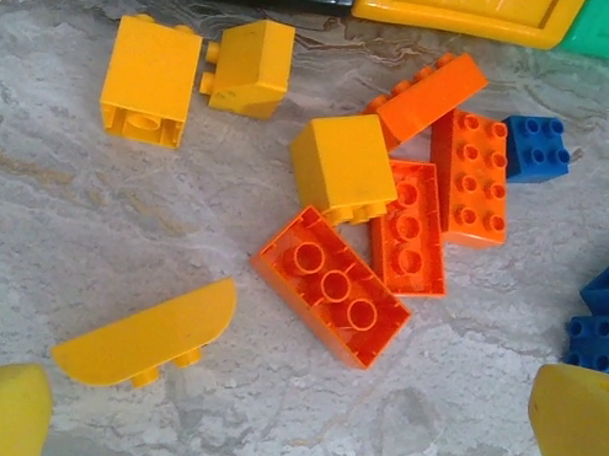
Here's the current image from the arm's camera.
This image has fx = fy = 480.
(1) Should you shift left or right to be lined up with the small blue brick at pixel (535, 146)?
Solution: right
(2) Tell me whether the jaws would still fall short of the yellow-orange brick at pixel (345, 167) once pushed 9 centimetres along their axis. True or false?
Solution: true
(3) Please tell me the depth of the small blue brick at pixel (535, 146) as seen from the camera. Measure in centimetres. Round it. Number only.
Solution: 24
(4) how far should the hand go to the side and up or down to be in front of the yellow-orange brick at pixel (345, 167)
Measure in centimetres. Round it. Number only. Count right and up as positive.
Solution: [+2, +0]
